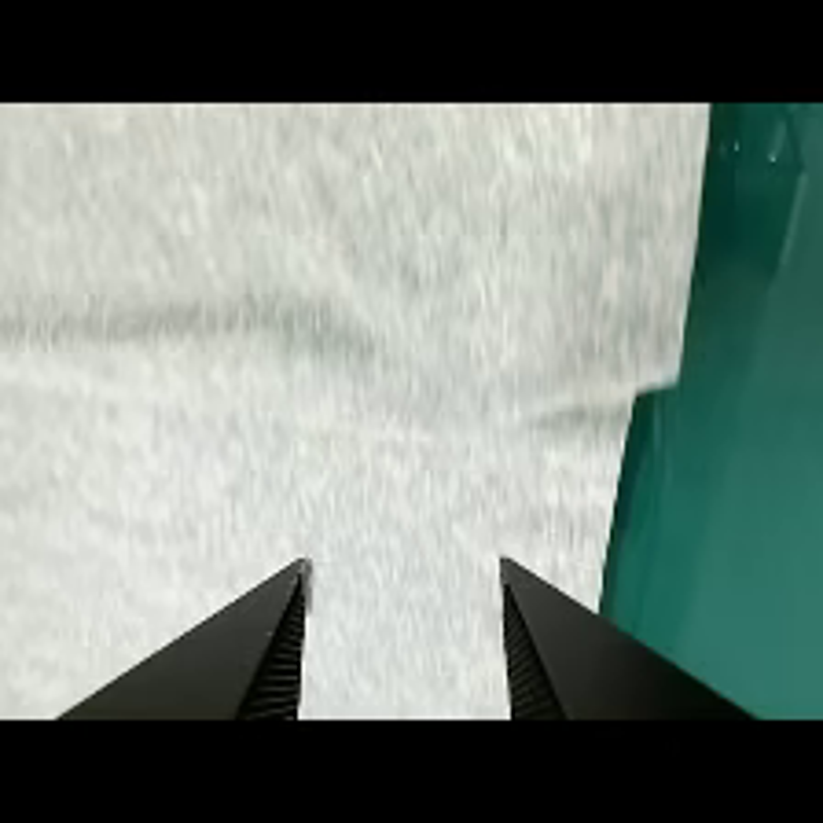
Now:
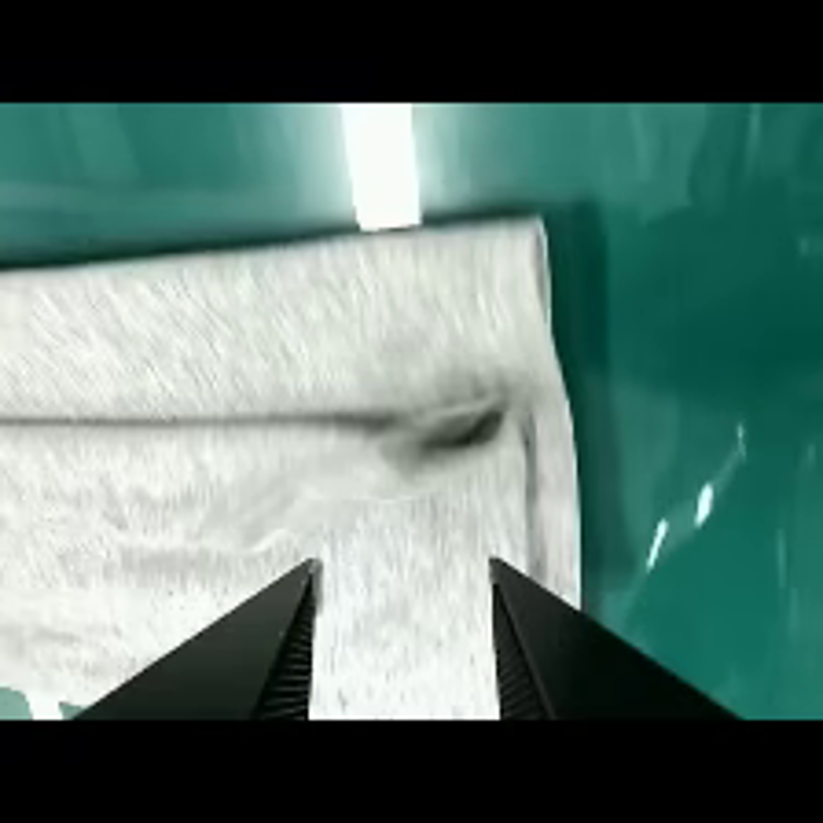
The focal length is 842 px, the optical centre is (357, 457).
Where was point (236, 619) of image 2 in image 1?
on the gripper
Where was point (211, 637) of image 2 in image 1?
on the gripper
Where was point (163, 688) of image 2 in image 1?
on the gripper
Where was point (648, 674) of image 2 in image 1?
on the gripper
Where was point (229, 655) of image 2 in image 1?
on the gripper
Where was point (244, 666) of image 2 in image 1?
on the gripper
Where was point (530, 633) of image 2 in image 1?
on the gripper
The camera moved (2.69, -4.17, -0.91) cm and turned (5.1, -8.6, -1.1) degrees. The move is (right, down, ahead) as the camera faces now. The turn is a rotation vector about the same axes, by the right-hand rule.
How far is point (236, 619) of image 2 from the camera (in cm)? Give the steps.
Match in image 1: it moves with the camera, so can't triangulate
Estimated depth ≈ 13.5 cm
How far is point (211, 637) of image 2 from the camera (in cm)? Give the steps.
Match in image 1: it moves with the camera, so can't triangulate
Estimated depth ≈ 12.8 cm
